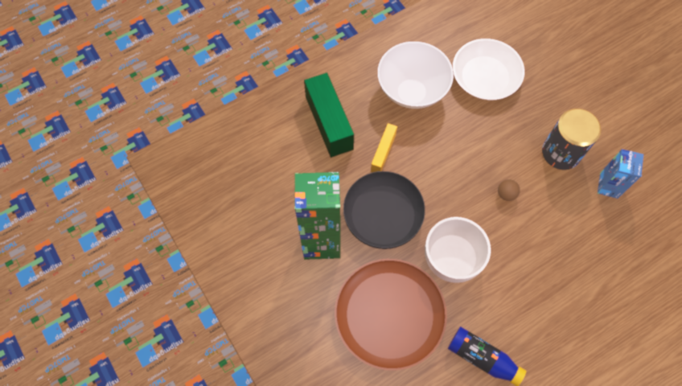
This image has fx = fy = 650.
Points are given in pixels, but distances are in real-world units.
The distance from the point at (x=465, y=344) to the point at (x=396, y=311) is 130 mm.
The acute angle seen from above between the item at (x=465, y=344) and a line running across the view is 32 degrees.
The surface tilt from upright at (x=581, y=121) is 90 degrees.
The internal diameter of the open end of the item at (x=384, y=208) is 144 mm.
